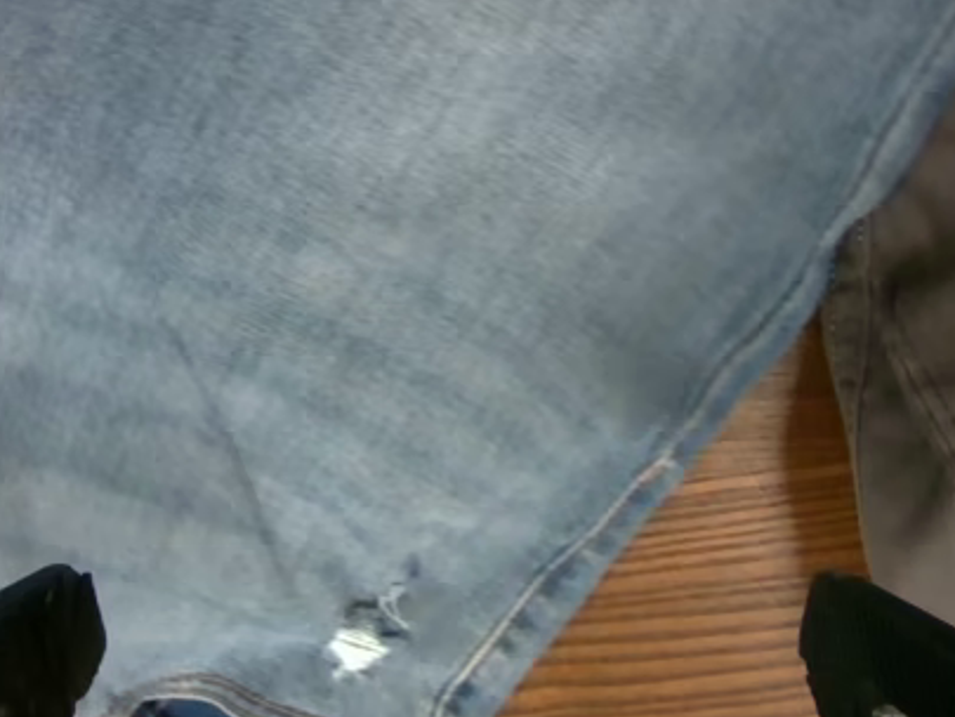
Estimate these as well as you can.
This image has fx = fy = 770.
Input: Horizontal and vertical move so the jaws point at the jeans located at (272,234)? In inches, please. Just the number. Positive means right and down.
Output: [-1.9, -0.3]
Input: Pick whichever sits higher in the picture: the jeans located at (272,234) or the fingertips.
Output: the jeans located at (272,234)
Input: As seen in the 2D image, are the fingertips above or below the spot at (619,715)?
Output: above
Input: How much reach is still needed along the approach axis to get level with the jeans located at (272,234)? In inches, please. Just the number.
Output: 5.0
